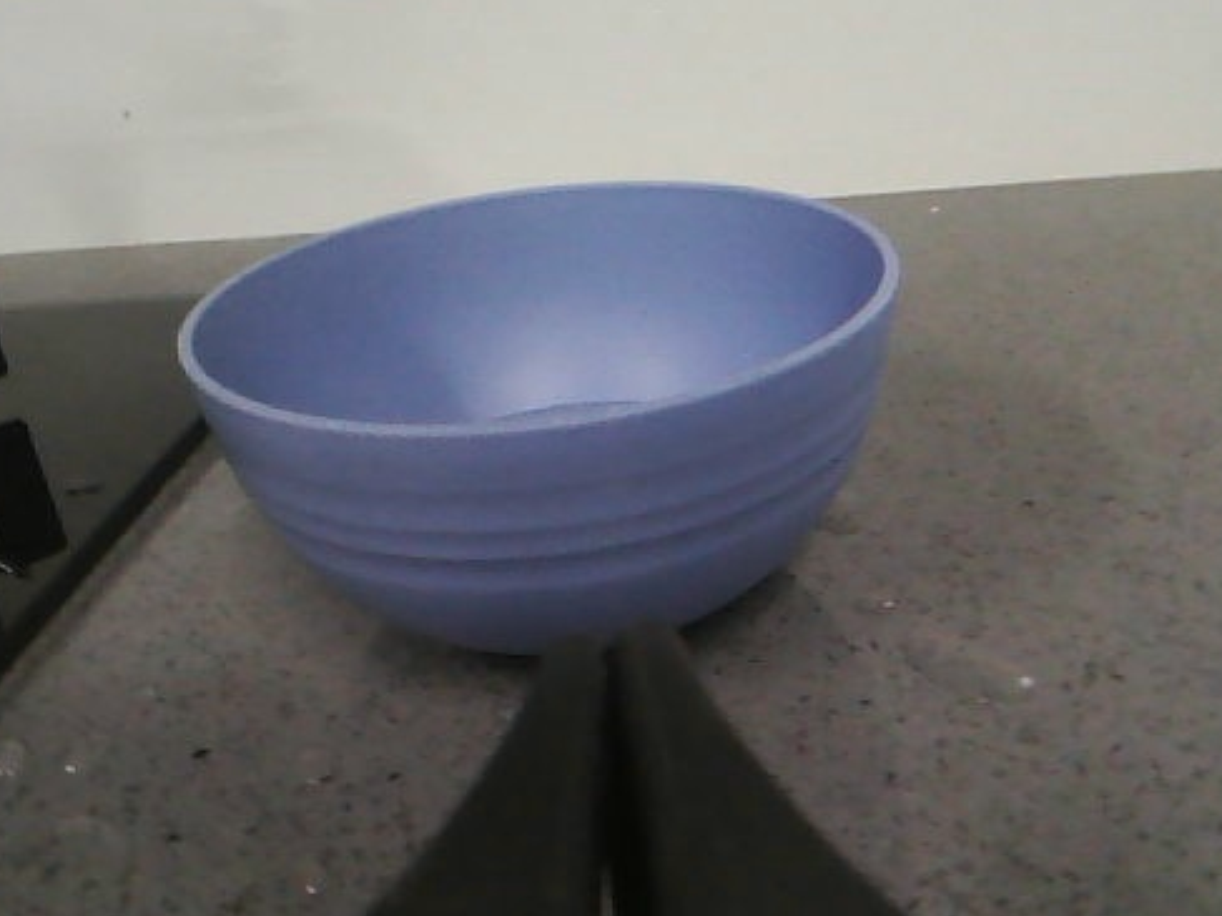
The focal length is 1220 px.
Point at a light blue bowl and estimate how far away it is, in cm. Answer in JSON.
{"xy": [503, 450], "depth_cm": 19.8}
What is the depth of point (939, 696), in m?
0.24
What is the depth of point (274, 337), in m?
0.28
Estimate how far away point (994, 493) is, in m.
0.30
